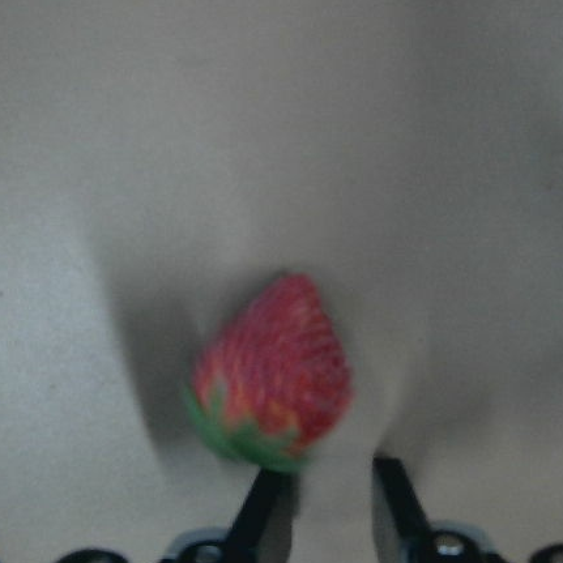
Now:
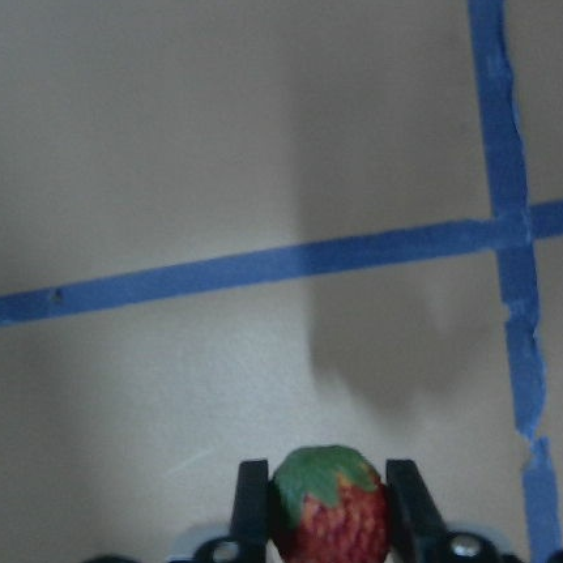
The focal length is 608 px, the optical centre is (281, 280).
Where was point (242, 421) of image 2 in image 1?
out of view
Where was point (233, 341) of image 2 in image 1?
out of view
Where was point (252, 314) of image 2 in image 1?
out of view
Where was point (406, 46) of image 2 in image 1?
out of view
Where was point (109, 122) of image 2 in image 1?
out of view
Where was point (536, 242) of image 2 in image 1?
out of view
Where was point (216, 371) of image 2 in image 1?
out of view
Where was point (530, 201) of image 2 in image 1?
out of view
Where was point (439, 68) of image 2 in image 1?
out of view
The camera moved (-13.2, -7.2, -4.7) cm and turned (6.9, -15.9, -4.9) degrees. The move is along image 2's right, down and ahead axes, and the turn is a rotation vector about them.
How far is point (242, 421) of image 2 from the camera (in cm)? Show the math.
Match in image 1: out of view, so can't triangulate
Depth by eye ≈ 19.3 cm
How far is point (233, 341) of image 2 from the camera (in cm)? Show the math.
Match in image 1: out of view, so can't triangulate
Depth by eye ≈ 18.7 cm
